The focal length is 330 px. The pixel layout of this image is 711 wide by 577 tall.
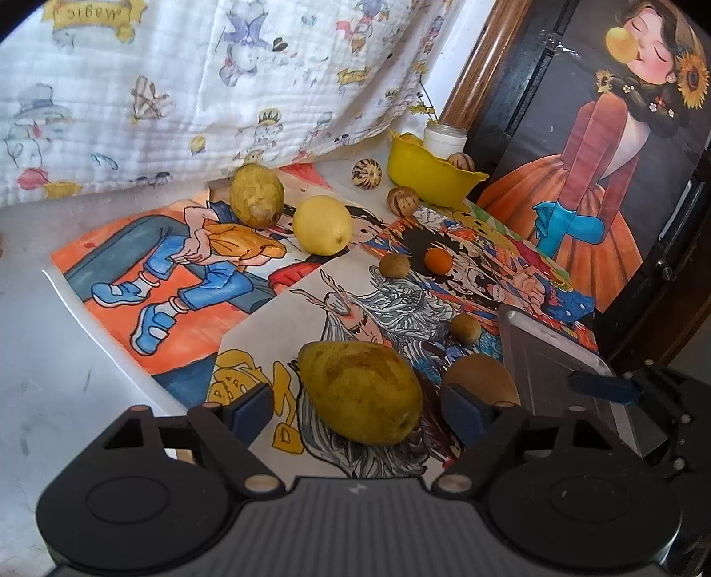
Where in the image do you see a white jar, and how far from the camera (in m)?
[445, 138], 0.522 m

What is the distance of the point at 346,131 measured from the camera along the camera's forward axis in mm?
434

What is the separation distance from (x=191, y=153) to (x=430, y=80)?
64.8cm

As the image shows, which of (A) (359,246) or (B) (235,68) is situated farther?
(A) (359,246)

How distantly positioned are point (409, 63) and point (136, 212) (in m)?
0.47

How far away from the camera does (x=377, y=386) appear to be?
0.14 meters

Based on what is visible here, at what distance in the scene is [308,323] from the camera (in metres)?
0.22

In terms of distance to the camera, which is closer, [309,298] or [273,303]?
[273,303]

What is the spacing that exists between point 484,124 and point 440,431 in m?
0.92

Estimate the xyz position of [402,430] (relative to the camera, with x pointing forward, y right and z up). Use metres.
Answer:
(0.148, 0.021, -0.058)

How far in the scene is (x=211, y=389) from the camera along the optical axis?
0.15 meters

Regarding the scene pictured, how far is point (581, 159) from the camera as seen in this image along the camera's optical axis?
0.72m

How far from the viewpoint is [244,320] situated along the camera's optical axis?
7.73 inches

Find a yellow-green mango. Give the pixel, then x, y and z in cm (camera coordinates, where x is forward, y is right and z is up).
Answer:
(361,391), at (14.3, 0.2, -3.7)

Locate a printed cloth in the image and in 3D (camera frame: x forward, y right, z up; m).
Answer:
(178, 89), at (0.160, -0.120, 0.146)

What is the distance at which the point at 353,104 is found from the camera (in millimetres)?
403

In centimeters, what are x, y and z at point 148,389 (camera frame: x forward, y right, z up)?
(14.0, -10.7, -4.2)

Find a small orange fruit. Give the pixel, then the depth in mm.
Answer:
(439, 260), 366 mm

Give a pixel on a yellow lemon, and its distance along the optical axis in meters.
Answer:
(322, 224), 0.277 meters

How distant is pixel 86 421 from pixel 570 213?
3.611 feet

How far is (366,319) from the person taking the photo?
254 mm

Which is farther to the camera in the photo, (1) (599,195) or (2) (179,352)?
(1) (599,195)

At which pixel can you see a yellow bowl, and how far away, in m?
(429, 175), 0.541 m
